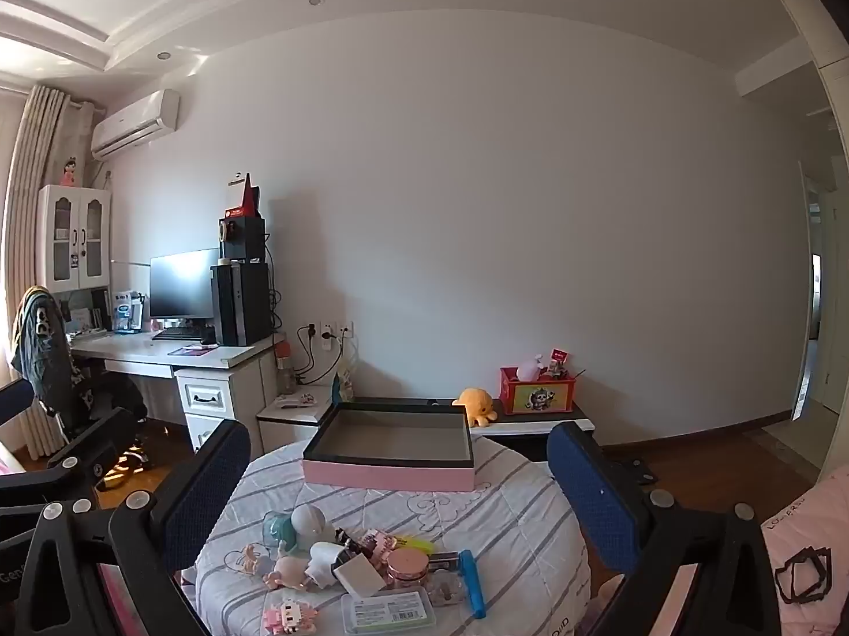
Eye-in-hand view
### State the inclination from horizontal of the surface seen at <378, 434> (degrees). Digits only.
2

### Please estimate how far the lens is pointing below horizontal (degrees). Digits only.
9

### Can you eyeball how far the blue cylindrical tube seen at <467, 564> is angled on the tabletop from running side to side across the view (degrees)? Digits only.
84

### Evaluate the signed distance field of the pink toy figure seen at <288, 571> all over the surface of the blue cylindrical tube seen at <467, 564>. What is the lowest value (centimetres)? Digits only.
17.6

